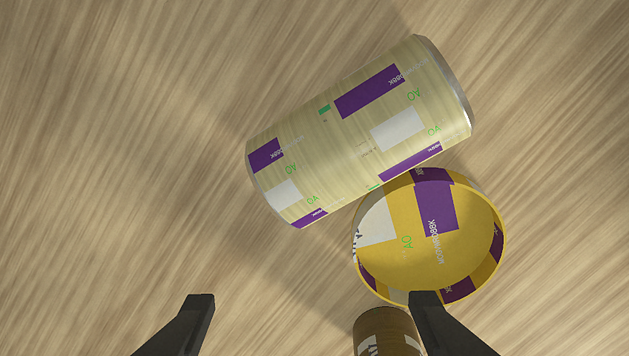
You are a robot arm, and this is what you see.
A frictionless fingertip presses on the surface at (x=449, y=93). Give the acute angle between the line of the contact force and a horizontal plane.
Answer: around 83°
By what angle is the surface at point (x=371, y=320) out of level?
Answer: around 90°
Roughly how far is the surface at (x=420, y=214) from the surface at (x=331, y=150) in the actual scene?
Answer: around 4.4 inches
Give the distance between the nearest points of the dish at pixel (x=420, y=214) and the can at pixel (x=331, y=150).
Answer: around 0.7 inches
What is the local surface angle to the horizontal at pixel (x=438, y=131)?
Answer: around 19°
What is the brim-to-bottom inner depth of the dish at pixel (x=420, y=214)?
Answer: around 0.7 inches
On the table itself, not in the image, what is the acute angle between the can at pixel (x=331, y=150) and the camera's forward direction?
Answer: around 53°
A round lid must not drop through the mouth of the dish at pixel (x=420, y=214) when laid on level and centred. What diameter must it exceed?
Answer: around 4.0 inches
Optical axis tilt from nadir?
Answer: around 24°
